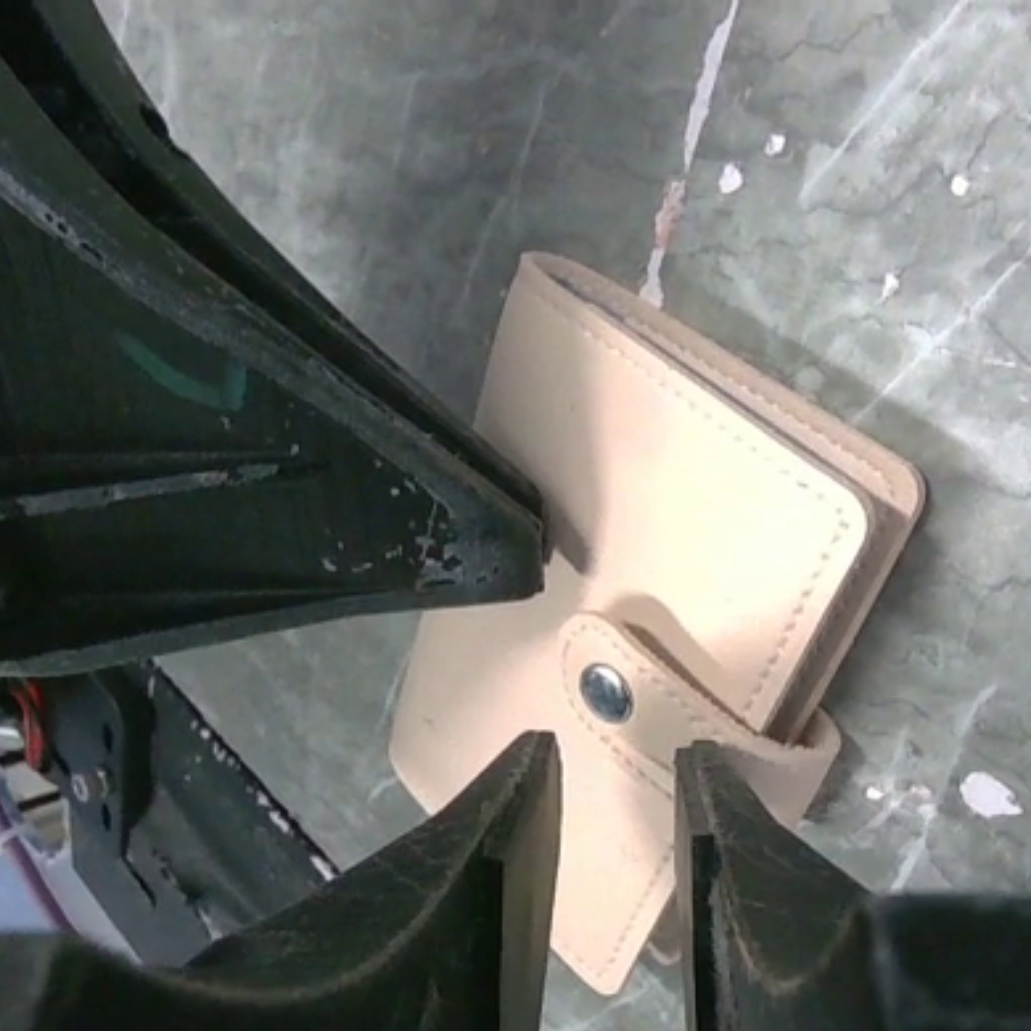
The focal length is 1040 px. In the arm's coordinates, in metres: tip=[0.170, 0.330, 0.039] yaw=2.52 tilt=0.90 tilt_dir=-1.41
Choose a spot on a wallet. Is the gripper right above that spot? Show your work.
Wallet: at (728, 522)
Where the gripper would land: (670, 729)
Offset right in the image ≈ 0.007 m
Offset up in the image ≈ 0.032 m
Image right, in the arm's axes = (cos(yaw), sin(yaw)) = (cos(2.52), sin(2.52)) = (-0.813, 0.582)
Image up, in the arm's axes = (-sin(yaw), cos(yaw)) = (-0.582, -0.813)
Move = offset right × image right + offset up × image up = 0.007 × (-0.813, 0.582) + 0.032 × (-0.582, -0.813) = (-0.024, -0.022) m
Goal = tip + move = (0.170, 0.330) + (-0.024, -0.022) = (0.146, 0.308) m
Length of the move = √((-0.024)² + (-0.022)²) = 0.033 m
Lined up (within 0.02 m)? 0.033 ≥ 0.02, so no
